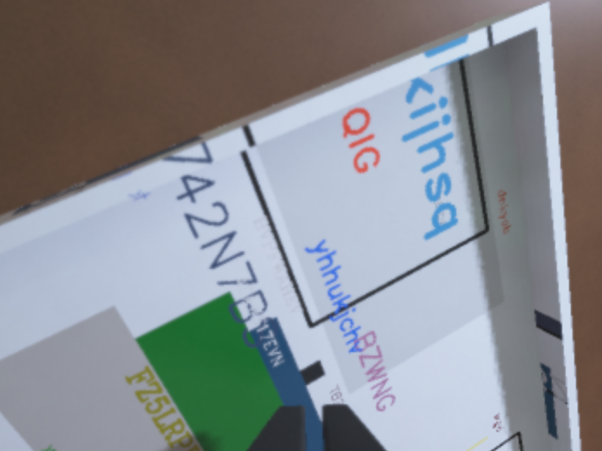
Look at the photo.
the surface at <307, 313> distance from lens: 122mm.
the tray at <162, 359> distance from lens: 109mm.
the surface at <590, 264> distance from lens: 169mm.
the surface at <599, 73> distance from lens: 146mm.
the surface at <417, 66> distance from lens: 104mm.
